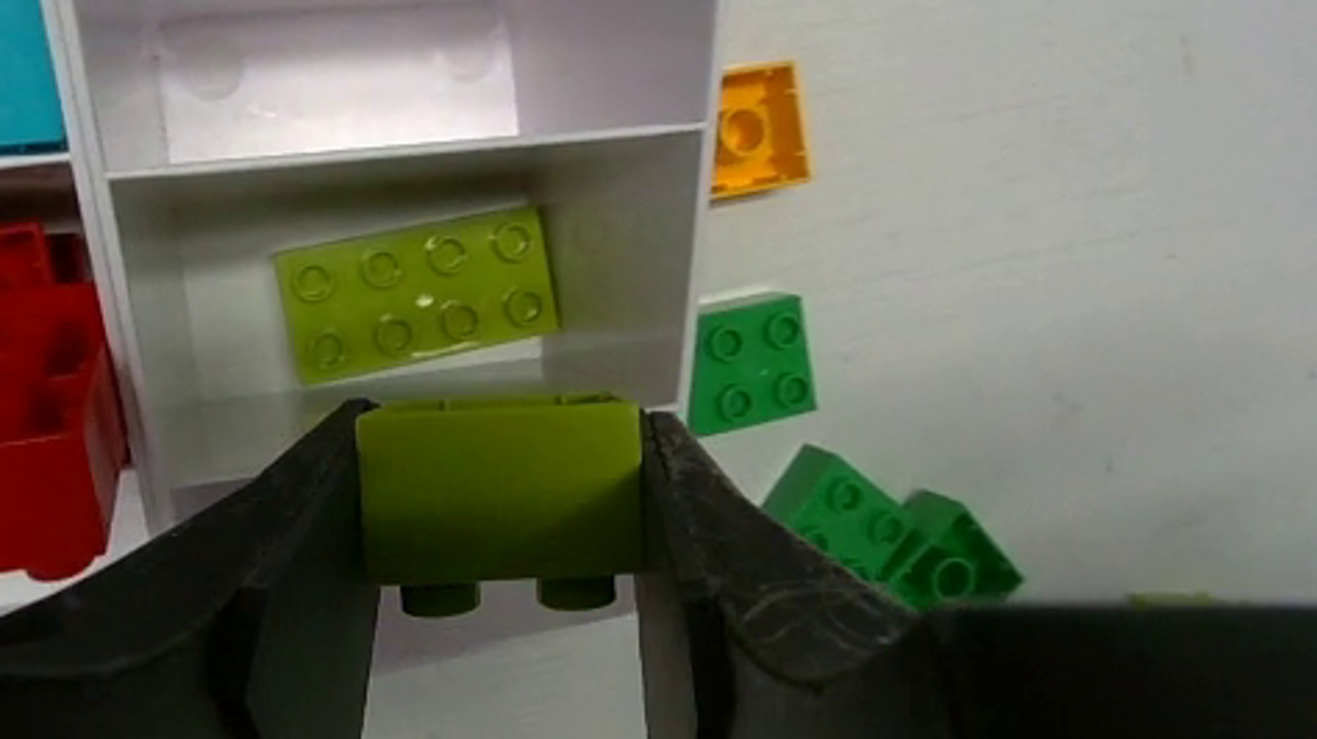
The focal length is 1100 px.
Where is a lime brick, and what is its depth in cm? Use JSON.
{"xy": [495, 498], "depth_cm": 13.2}
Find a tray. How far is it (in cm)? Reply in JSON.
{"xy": [351, 51], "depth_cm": 27.0}
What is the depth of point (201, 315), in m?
0.265
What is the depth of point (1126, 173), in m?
0.333
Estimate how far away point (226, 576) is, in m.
0.087
